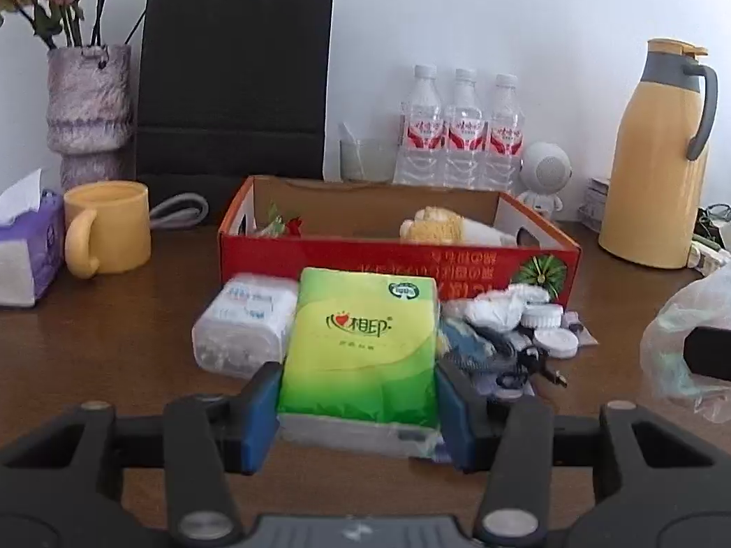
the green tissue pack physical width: 1.8 inches.
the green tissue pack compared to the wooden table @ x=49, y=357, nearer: The green tissue pack.
